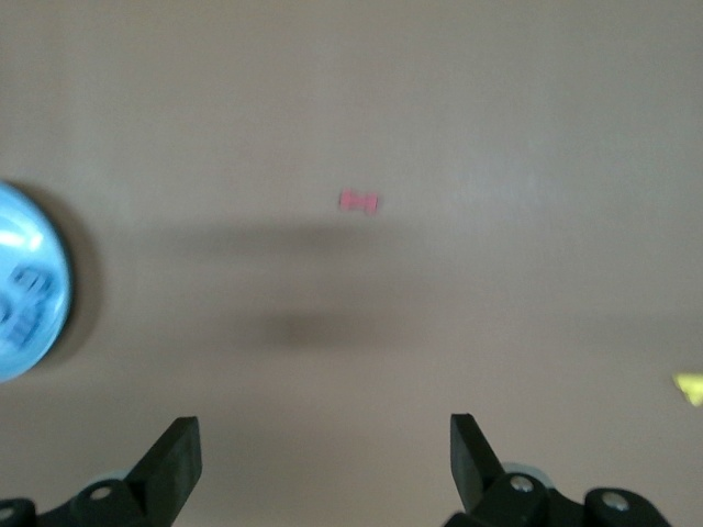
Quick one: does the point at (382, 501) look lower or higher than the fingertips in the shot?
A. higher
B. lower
B

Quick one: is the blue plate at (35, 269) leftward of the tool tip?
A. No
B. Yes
B

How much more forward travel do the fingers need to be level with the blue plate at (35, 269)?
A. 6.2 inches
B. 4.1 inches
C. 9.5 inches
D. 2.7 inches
C

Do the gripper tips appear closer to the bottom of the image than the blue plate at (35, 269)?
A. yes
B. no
A

